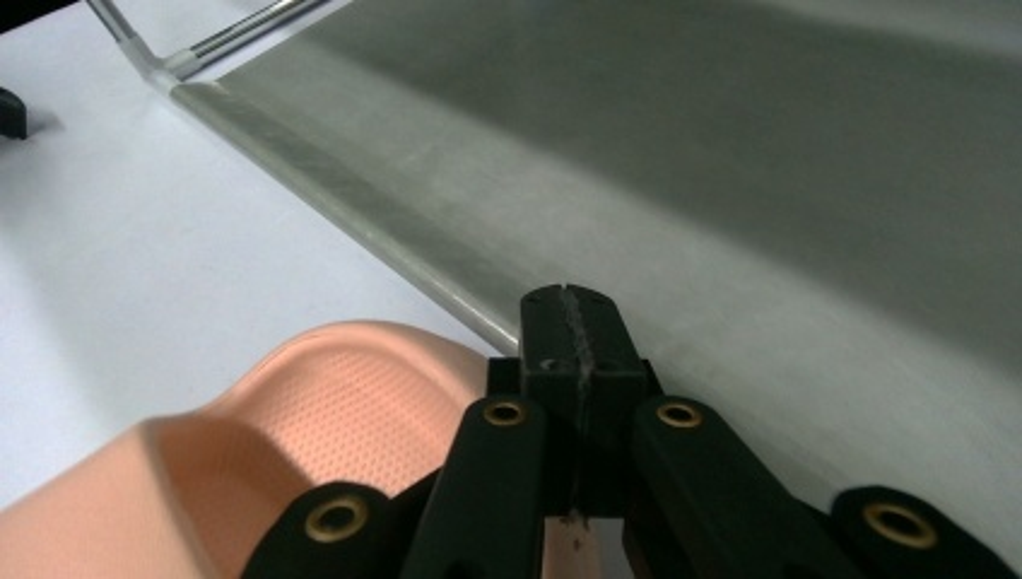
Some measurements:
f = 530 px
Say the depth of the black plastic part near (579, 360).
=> 10.0cm.
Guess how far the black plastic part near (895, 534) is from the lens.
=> I'd say 6.5cm.
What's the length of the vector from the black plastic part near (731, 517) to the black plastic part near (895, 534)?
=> approx 2.1cm
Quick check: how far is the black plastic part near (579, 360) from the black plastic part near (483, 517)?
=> About 4.1cm.
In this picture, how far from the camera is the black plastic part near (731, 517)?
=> Close to 6.4cm.
